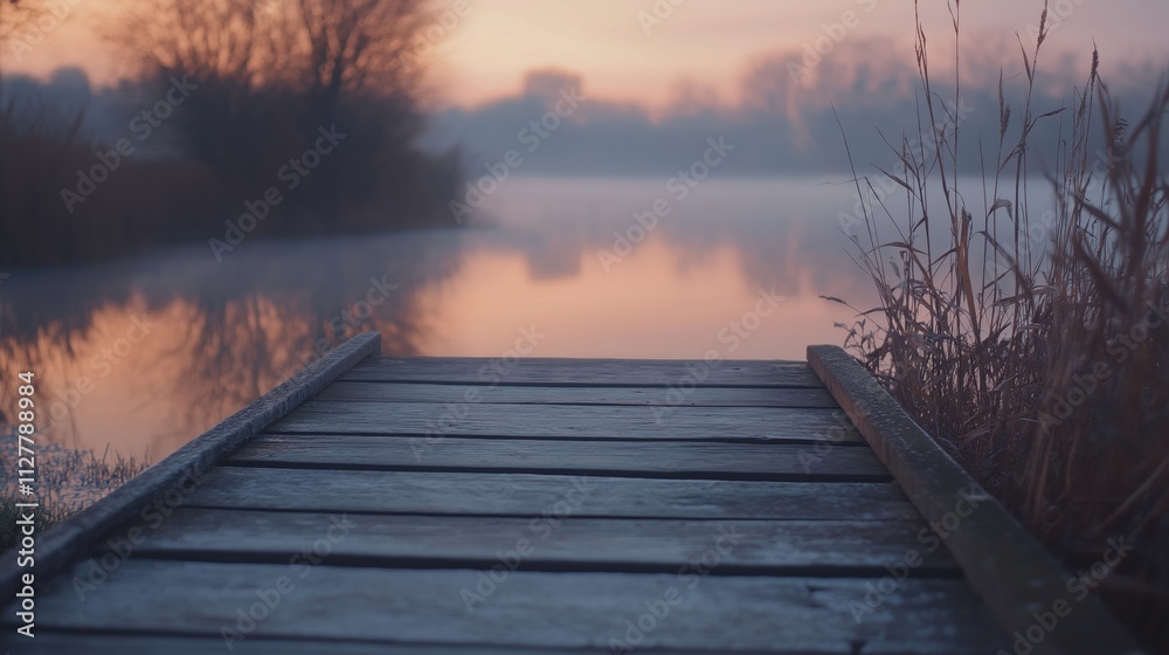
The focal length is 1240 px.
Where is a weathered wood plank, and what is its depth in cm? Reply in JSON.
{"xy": [551, 544], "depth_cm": 175.8}
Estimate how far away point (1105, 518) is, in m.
1.729
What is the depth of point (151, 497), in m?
1.857
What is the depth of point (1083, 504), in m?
1.752
